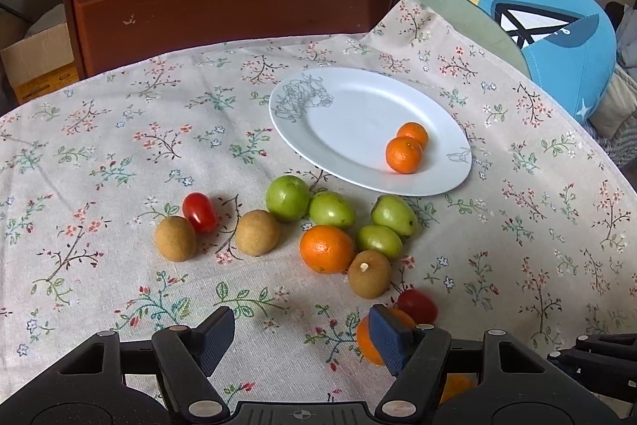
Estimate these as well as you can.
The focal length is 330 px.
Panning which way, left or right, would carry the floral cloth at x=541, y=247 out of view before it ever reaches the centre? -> left
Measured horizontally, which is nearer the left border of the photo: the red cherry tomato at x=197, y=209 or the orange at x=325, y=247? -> the red cherry tomato
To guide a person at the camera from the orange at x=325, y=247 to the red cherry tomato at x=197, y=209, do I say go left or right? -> left
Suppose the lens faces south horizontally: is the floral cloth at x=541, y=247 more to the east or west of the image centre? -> west
